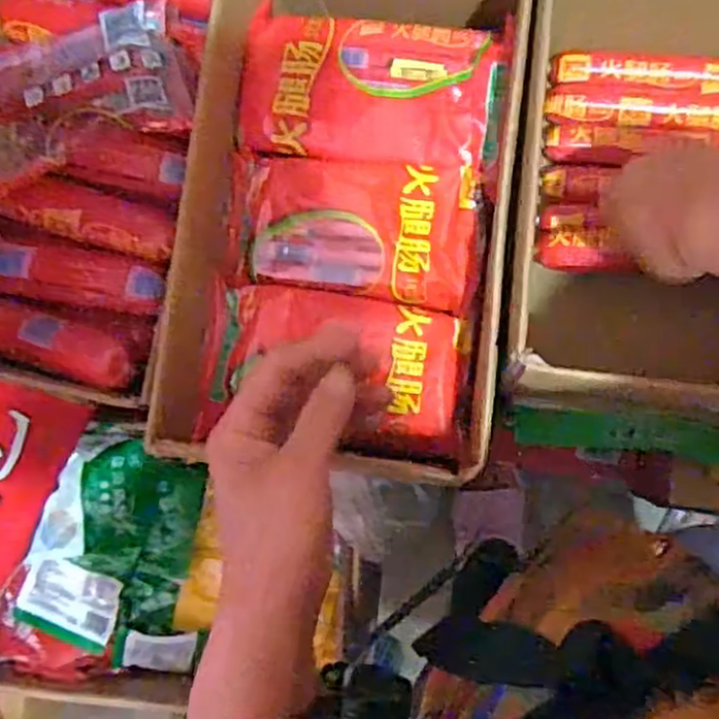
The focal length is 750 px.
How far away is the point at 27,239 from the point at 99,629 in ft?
1.336

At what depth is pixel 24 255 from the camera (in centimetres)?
54.9

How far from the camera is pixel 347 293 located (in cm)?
50.0

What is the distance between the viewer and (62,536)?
74.7cm

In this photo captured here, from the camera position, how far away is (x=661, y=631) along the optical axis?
28.4cm

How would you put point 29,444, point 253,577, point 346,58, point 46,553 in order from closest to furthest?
point 253,577 < point 346,58 < point 29,444 < point 46,553

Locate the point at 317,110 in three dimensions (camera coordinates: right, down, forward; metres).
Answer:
(-0.029, -0.169, 0.500)

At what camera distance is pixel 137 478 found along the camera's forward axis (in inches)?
30.33

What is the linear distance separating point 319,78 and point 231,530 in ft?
1.013

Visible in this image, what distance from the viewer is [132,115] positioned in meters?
0.491

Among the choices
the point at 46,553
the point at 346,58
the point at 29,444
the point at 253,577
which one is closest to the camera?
the point at 253,577

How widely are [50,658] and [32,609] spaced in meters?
0.050

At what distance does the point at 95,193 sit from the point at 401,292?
9.12 inches

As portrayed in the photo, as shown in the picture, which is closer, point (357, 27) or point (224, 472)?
point (224, 472)

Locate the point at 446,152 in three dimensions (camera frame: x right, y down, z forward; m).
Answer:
(0.057, -0.137, 0.481)

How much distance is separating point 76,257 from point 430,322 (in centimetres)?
26.5

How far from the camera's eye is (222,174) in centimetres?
51.1

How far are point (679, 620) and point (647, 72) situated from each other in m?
0.406

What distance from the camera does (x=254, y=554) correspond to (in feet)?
1.115

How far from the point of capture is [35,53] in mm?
509

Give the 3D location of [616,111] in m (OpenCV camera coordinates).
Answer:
(0.189, -0.183, 0.529)

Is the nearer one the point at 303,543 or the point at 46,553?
the point at 303,543

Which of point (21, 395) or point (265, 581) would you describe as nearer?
point (265, 581)
